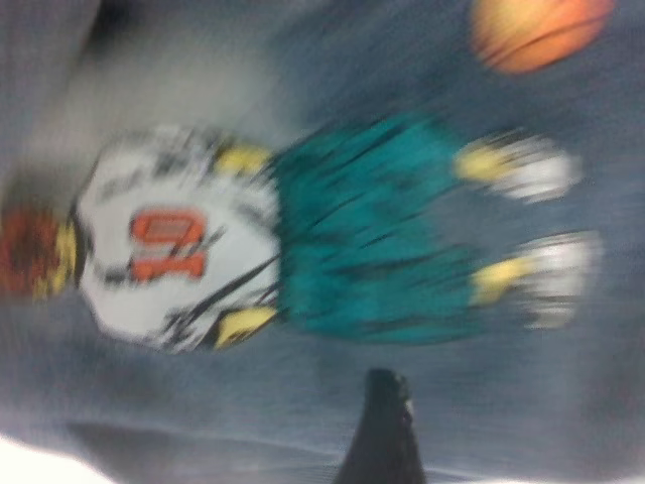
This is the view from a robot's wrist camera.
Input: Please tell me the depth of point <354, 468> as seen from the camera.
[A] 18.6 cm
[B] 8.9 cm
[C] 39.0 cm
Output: B
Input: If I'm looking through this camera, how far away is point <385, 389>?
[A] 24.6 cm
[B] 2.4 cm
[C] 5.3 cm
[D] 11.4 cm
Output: D
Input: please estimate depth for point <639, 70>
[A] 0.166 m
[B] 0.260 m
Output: A
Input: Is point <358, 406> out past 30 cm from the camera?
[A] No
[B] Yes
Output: A
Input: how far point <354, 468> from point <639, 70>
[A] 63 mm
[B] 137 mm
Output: B
